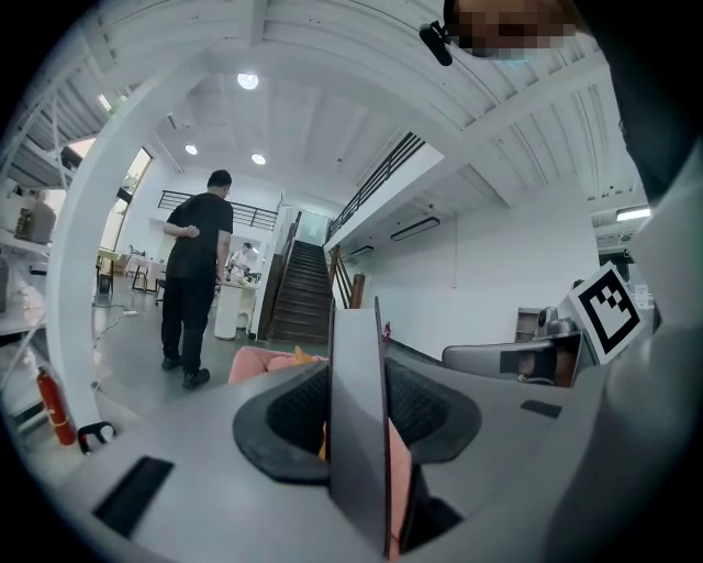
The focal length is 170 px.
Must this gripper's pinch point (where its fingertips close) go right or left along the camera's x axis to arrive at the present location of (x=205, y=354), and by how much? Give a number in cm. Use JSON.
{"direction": "left", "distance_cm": 156.6}

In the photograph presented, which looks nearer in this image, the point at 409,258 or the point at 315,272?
the point at 409,258

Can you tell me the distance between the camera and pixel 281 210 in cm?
244.9

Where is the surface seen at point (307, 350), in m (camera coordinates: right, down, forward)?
(-0.682, 0.996, 2.308)

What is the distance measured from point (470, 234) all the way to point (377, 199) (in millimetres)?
1691

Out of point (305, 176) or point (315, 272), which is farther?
point (305, 176)

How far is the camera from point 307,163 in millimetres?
5293

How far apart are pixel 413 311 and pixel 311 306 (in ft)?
6.89

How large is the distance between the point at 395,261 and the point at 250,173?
6.79 m

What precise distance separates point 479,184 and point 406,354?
10.065 ft

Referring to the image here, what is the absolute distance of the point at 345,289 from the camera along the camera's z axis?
11.406 ft

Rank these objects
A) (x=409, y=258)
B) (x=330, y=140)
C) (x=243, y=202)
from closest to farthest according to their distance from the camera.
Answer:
(x=409, y=258)
(x=330, y=140)
(x=243, y=202)

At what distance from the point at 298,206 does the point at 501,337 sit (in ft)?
25.60

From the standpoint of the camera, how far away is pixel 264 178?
19.353 feet

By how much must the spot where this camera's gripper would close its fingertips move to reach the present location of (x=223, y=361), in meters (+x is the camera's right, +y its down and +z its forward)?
(-1.340, 0.755, 1.257)

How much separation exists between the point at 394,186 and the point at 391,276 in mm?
2350

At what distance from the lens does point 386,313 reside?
410.4 centimetres

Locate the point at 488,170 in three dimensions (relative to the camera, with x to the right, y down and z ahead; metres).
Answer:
(1.513, -1.255, 1.362)

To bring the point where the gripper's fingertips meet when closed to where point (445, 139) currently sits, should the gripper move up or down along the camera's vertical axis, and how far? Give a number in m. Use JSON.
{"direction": "up", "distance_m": 1.358}

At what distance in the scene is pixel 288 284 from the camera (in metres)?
3.71

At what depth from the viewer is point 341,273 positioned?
12.936 feet

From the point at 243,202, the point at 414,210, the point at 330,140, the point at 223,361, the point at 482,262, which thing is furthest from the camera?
the point at 243,202

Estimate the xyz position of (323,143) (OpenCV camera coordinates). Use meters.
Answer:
(-0.952, -4.424, 4.367)

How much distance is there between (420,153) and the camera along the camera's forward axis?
1.72m

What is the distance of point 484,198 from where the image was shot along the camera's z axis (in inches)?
78.91

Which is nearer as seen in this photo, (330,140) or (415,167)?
(415,167)

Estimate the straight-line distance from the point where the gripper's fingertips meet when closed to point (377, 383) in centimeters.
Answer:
2.5
